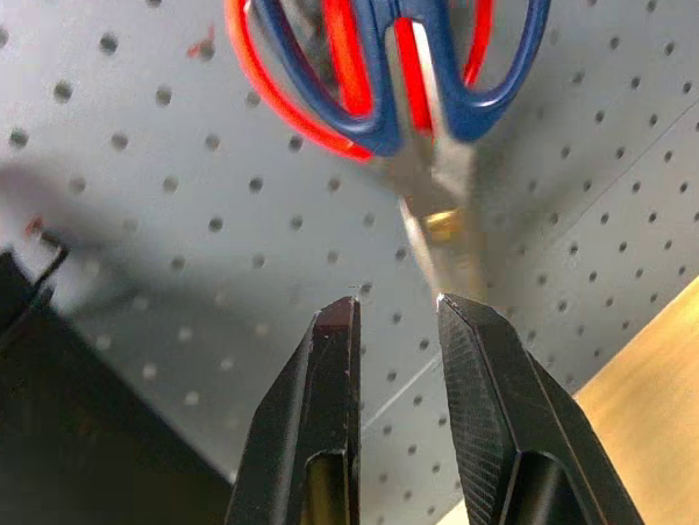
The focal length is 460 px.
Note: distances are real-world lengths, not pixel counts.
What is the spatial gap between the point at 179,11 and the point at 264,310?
125 millimetres

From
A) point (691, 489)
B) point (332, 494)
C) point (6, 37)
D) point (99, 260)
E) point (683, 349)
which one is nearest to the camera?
point (332, 494)

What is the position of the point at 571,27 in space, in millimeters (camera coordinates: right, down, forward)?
(103, -109, 210)

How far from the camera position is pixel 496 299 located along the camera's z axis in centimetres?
24.8

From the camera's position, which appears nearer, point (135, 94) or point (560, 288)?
point (135, 94)

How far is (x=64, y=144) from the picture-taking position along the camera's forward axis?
171 millimetres

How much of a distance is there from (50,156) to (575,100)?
0.759 feet

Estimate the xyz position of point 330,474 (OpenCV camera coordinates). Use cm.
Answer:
(-0.3, 2.8, 6.0)

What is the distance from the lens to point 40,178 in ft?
0.567

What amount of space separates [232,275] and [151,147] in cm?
6.2

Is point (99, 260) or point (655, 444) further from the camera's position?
point (655, 444)

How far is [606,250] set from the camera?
25.8cm

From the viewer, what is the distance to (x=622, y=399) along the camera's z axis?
0.271 m

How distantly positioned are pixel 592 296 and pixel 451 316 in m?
0.215

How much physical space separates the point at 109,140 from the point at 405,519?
10.76 inches

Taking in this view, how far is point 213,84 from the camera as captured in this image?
178 millimetres

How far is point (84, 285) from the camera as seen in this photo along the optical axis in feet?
0.623

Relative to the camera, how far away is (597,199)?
24.5cm

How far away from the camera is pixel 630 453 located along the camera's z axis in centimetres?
24.8

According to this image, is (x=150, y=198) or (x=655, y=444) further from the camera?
(x=655, y=444)

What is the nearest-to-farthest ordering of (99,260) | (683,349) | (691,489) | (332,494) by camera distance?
(332,494)
(99,260)
(691,489)
(683,349)

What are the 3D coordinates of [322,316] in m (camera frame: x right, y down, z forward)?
(-0.005, 0.010, 0.086)

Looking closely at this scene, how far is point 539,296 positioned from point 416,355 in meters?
0.078
